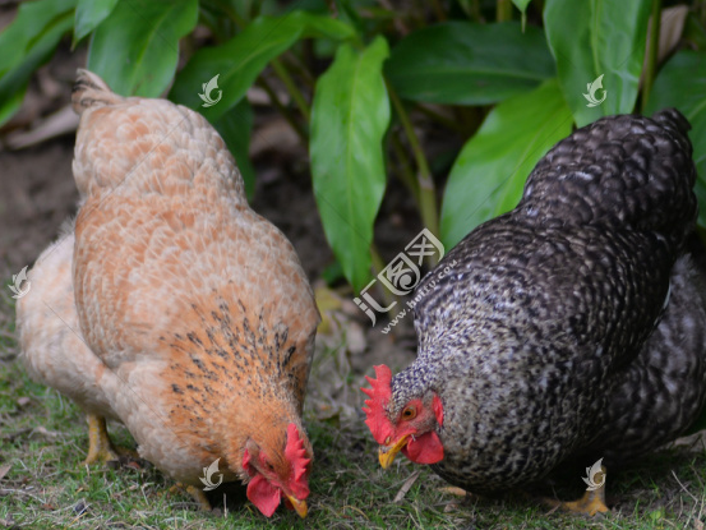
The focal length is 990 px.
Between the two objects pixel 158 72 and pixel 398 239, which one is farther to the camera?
pixel 398 239

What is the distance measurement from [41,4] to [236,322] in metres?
2.26

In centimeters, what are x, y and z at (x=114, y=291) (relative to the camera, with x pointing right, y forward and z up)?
(-78, 328, -9)

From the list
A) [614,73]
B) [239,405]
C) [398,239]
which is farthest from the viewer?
[398,239]

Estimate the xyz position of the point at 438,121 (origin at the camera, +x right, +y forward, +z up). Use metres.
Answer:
(0.43, 4.94, 0.71)

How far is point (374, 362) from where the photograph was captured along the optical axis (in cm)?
461

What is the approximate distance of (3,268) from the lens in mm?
5227

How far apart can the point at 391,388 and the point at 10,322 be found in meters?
2.39

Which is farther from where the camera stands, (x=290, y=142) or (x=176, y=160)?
(x=290, y=142)

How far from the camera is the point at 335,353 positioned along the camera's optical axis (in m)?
4.56

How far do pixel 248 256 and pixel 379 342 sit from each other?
5.20 ft

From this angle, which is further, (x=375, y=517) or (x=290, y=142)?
(x=290, y=142)

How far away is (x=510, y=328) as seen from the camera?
3.08 m

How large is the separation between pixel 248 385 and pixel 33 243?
2887 mm

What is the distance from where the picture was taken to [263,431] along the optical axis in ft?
9.81

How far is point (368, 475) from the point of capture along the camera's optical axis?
361cm

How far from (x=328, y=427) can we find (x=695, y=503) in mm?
1447

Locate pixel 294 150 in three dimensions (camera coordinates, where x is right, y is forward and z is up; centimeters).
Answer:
(-35, 598, 69)

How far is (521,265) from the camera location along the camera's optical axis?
3.22 meters

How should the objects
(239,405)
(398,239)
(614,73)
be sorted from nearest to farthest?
(239,405), (614,73), (398,239)

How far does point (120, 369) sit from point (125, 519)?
0.49m

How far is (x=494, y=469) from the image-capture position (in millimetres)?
3085

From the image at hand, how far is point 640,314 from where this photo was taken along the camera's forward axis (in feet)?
10.7
